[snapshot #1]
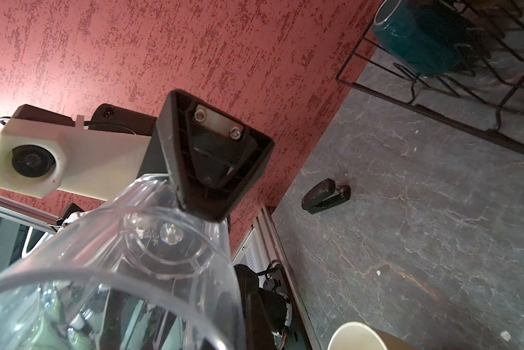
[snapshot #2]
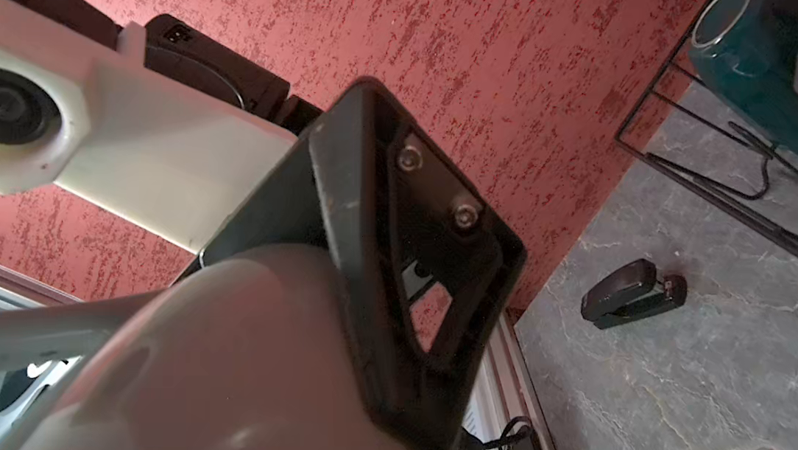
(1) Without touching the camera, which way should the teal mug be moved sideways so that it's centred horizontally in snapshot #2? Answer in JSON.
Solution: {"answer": "left"}
